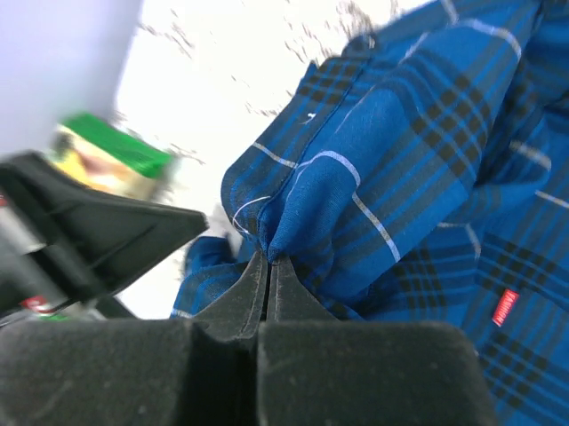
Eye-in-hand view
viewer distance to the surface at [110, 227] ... 9 in
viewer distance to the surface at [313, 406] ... 1 in
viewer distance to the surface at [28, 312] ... 8 in
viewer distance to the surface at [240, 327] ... 3 in
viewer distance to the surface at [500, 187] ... 9 in
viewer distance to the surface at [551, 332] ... 9 in
